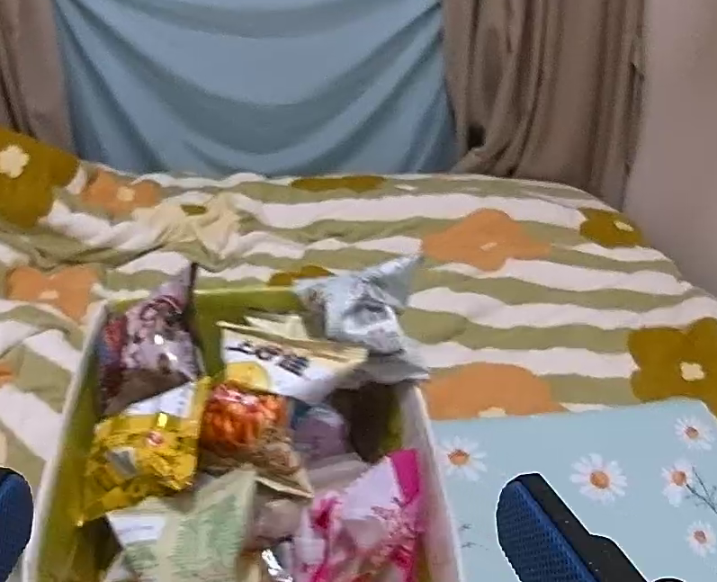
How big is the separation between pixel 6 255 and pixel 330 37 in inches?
42.36

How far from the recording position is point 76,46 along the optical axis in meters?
1.38

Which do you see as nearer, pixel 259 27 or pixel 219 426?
pixel 219 426

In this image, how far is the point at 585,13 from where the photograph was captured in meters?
1.35

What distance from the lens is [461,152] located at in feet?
5.21

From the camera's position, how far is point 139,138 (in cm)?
158.5

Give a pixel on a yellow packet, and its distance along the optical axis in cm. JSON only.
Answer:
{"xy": [143, 458], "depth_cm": 28.9}

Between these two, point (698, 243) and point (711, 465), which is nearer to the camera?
point (711, 465)

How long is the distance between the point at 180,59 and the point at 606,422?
1469 millimetres

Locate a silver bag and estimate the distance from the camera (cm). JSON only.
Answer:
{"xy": [360, 304], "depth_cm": 40.6}

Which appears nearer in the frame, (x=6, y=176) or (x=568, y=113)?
(x=6, y=176)

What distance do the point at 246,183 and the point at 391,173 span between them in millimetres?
599

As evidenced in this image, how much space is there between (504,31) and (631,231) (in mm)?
590

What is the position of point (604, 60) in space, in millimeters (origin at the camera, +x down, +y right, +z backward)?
(-682, 758, -1443)

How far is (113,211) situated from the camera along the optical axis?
1.13 meters

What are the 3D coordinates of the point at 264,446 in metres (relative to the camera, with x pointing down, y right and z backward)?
(0.095, -0.056, -0.327)

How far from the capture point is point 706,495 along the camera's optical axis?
456mm

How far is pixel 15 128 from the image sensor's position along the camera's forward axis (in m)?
1.29

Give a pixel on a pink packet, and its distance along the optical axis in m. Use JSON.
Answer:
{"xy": [369, 538], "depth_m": 0.294}

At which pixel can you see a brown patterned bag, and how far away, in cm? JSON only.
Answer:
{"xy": [147, 351], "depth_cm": 36.5}

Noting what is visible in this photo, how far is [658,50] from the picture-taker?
131.6cm

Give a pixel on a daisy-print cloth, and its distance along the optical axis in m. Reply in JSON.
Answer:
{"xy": [613, 485], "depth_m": 0.470}

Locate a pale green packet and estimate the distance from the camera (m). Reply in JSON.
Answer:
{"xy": [199, 558], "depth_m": 0.252}
